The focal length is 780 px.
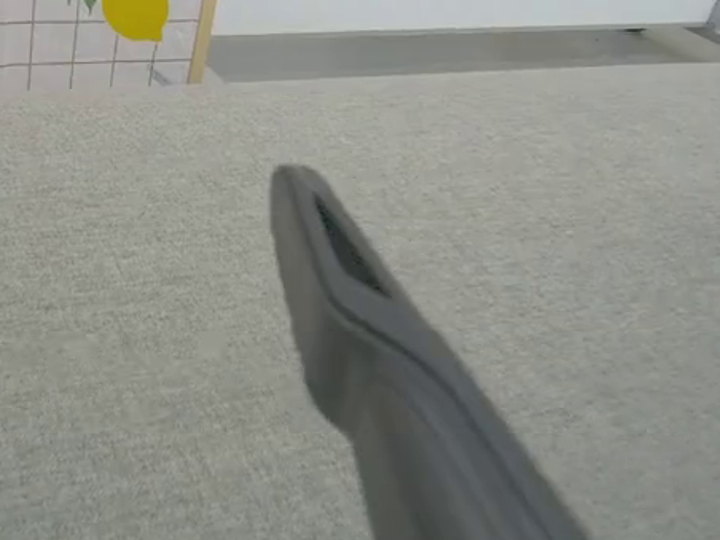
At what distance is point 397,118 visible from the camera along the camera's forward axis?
363 millimetres

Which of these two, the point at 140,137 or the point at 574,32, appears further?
the point at 574,32

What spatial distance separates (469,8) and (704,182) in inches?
41.24

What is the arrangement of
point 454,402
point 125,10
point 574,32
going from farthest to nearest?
point 574,32, point 125,10, point 454,402

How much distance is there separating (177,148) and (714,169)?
0.242 m

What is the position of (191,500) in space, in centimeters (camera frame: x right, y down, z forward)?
(-3.5, 4.9, 17.2)

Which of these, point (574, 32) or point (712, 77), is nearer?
point (712, 77)

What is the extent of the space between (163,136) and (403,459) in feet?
0.742

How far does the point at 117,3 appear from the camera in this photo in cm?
79.9

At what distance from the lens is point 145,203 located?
25.1cm

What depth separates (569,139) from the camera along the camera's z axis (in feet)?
1.276

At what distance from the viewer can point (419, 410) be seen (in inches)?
3.72

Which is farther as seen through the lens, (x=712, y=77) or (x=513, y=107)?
(x=712, y=77)

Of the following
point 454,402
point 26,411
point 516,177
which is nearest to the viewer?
point 454,402

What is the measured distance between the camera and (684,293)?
0.298 metres

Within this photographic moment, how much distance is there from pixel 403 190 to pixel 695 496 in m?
0.131

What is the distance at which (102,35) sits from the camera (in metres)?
0.815

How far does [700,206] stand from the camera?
1.178 ft

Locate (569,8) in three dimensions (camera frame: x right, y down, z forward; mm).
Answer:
(360, -461, 1490)

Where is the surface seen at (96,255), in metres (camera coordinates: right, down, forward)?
(-0.074, -0.003, 0.223)

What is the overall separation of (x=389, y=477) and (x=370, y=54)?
1.256 m

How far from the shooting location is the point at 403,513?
0.296 ft

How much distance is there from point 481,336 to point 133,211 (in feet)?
0.354
